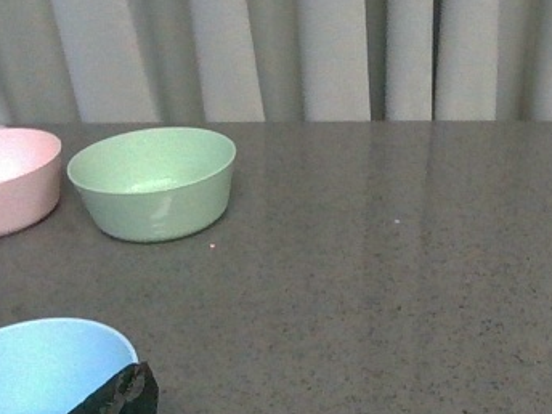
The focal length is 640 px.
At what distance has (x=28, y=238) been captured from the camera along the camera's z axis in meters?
0.472

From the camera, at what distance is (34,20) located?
2.242 feet

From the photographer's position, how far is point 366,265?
41.2 cm

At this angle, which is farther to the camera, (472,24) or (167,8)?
(167,8)

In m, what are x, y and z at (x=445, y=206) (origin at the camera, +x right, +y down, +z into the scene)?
(0.130, -0.001, 0.478)

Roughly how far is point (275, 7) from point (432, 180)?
0.811 ft

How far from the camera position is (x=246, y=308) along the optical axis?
0.380 metres

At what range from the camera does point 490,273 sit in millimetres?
393

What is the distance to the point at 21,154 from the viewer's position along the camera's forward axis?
538mm

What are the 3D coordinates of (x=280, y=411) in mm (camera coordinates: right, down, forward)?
(2, 99, 305)

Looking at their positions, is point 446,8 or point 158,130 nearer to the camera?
point 158,130

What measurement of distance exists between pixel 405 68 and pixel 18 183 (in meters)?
0.369

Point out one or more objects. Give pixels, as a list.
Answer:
- green bowl (151,180)

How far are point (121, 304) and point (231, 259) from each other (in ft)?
0.252

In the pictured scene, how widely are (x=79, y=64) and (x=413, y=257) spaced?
1.389ft

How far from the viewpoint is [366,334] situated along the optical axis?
35.0 cm

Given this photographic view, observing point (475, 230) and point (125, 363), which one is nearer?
point (125, 363)

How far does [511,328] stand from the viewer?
34.5 cm
